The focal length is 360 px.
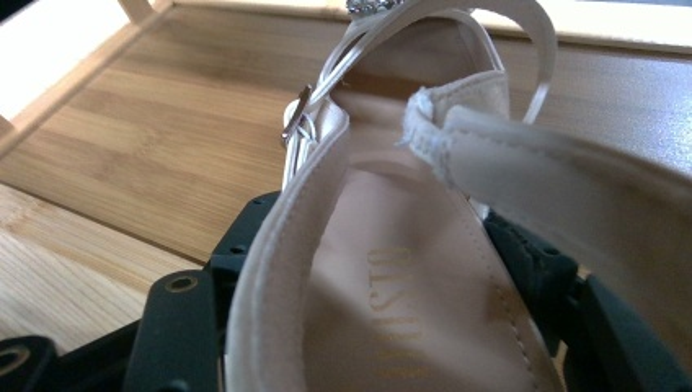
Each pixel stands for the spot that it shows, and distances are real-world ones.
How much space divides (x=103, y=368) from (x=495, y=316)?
0.234 feet

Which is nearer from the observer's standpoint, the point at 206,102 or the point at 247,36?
the point at 206,102

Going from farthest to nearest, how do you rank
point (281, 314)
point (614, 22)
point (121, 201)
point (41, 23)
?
point (41, 23), point (614, 22), point (121, 201), point (281, 314)

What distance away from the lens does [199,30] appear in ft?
0.87

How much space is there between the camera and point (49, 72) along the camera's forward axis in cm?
27.0

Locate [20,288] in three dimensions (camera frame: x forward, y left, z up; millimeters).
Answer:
(165, 152, -43)

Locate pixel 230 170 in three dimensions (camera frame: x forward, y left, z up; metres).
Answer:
(0.183, 0.059, 0.013)

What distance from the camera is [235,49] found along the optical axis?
0.24 m

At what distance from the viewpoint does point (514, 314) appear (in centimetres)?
7.1

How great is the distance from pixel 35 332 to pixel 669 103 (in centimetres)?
30.7

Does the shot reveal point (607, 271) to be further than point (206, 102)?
No

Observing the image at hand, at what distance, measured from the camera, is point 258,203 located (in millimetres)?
92

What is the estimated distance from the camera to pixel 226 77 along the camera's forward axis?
227 millimetres

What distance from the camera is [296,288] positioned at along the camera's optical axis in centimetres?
6.9

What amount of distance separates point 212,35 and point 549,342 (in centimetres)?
27.4

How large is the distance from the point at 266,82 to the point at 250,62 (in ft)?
0.09

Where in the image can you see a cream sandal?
(392, 270)

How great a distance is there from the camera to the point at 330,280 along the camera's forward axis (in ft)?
0.26
